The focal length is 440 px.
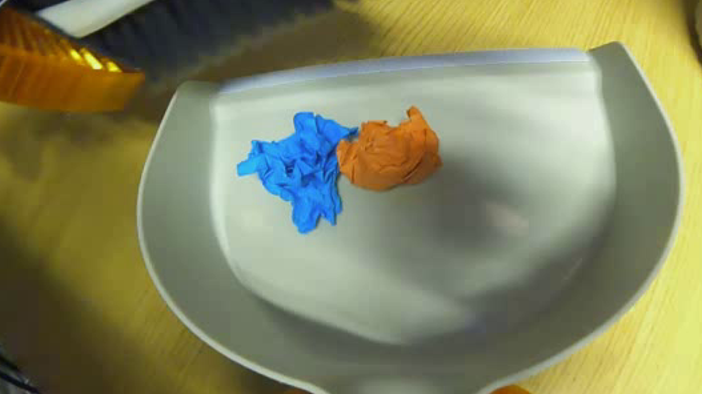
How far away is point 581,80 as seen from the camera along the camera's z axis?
152 mm

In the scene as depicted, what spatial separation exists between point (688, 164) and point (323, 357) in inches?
7.76

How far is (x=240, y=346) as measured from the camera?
4.83 inches

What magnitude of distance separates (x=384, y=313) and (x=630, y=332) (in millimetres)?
107

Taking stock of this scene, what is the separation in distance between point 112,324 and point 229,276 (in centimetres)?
9.4

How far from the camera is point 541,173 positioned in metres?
0.149

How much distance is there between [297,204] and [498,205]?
3.15 inches

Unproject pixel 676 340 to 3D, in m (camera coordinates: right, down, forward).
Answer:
(0.138, 0.074, 0.136)

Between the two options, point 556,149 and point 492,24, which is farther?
point 492,24

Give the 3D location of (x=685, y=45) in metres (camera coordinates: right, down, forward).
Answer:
(0.206, -0.108, 0.190)

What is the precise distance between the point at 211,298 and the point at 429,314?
0.078 m

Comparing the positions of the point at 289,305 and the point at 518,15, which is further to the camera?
the point at 518,15

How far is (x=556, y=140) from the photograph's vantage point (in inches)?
5.90

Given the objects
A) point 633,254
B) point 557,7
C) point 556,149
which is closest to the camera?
point 633,254

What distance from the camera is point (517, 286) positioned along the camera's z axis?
0.456 ft

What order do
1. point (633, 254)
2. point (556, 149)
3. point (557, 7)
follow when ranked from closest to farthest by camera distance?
point (633, 254)
point (556, 149)
point (557, 7)

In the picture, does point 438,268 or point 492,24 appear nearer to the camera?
point 438,268

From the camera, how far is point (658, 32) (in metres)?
0.197

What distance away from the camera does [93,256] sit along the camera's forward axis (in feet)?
0.694

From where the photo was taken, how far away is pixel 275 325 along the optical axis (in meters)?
0.148

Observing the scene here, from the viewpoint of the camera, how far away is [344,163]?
17.3 cm

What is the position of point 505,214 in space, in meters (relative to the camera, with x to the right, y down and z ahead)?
(0.057, 0.008, 0.151)

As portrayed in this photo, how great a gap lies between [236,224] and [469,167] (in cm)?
10.0
